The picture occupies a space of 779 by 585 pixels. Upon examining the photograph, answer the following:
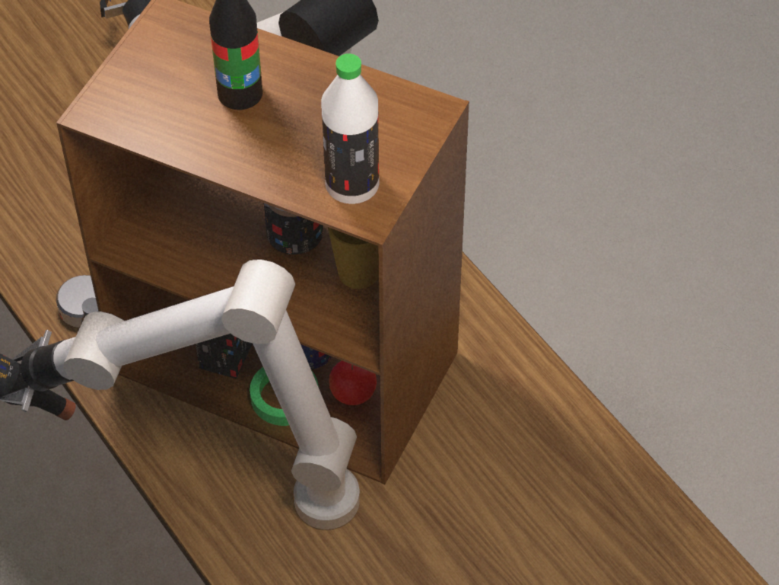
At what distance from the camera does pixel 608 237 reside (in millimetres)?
4092

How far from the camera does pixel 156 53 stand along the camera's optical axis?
8.134ft

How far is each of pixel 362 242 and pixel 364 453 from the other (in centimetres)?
35.6

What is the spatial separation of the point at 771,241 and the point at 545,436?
1.457m

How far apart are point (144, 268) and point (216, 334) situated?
274 mm

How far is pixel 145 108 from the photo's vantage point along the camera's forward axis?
95.29 inches

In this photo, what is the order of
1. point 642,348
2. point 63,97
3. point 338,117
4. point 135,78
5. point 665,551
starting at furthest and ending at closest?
point 642,348 > point 63,97 > point 665,551 > point 135,78 > point 338,117

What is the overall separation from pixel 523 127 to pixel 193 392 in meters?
1.654

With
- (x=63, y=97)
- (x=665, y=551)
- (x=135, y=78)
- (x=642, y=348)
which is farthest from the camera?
(x=642, y=348)

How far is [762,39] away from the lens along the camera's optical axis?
4.449 metres

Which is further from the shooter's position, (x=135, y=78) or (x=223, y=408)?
(x=223, y=408)

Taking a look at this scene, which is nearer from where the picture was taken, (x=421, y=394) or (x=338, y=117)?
(x=338, y=117)

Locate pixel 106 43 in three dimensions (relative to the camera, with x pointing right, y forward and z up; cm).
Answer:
(-50.7, 329.8, 44.7)

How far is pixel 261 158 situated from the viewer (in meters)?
2.368

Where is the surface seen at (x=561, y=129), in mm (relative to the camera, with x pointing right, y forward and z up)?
(401, 4280, 378)

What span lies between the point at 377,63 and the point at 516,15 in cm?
37.4

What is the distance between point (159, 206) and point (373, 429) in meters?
0.470

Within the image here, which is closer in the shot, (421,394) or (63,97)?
(421,394)

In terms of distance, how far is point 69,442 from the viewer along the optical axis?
3.778m

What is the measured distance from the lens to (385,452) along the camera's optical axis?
2.684 metres

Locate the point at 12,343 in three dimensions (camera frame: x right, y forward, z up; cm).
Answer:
(-80.5, 392.7, -10.8)

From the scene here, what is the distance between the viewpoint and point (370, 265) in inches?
100.65

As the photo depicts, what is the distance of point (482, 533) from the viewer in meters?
2.705
